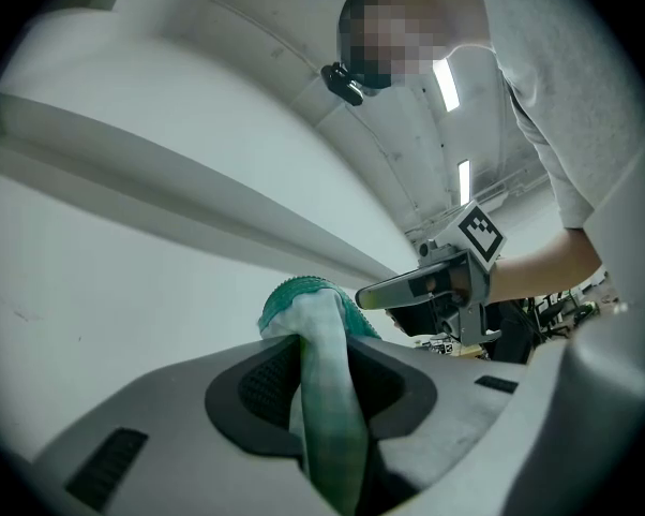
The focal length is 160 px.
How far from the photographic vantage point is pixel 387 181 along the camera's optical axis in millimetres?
2427

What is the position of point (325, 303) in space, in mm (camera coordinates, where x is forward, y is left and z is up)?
(100, -2, -28)

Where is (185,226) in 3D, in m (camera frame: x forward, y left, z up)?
(0.385, 0.402, 0.091)

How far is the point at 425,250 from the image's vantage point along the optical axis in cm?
20.4

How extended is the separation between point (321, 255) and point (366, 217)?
719 mm

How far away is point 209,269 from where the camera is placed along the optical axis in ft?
1.318

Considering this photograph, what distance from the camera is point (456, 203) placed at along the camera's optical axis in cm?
321.1

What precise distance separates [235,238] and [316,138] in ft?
4.583

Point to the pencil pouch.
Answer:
[325,411]

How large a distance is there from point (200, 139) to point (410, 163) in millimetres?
2995

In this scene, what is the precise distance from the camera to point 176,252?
343 mm

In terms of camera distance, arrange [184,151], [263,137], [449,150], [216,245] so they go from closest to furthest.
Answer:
[184,151]
[216,245]
[263,137]
[449,150]

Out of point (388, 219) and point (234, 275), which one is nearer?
point (234, 275)

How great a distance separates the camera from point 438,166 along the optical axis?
2.373 metres

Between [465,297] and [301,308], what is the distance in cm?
16.4

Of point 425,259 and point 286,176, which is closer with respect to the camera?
point 425,259

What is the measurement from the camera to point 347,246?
81.6cm

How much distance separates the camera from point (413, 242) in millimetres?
4301
